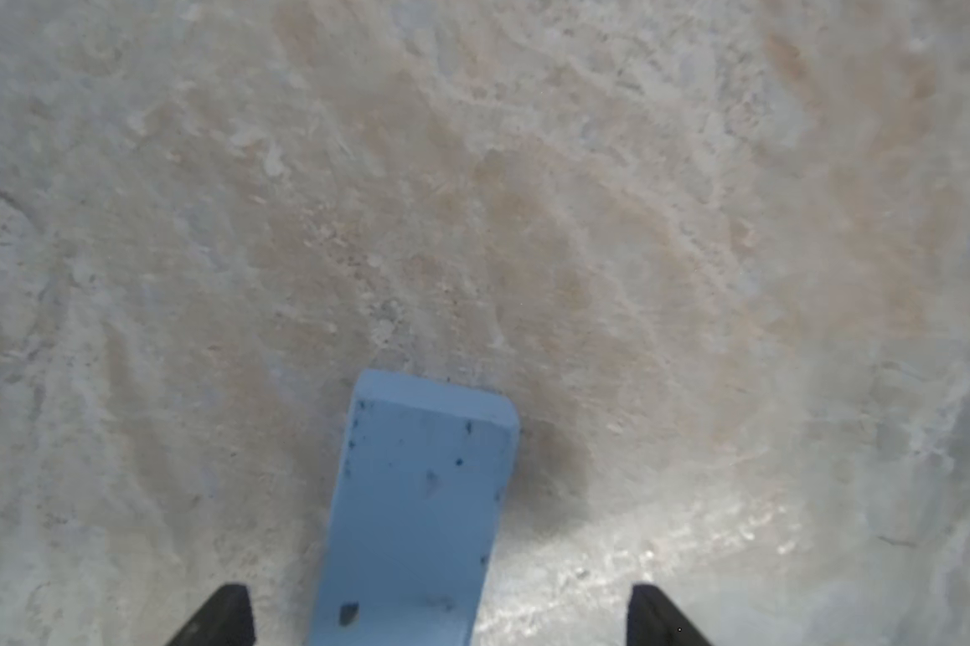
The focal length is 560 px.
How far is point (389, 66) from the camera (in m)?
0.097
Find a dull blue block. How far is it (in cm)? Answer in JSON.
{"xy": [433, 437], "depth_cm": 9.1}
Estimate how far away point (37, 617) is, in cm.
11.0
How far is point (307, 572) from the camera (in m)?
0.110
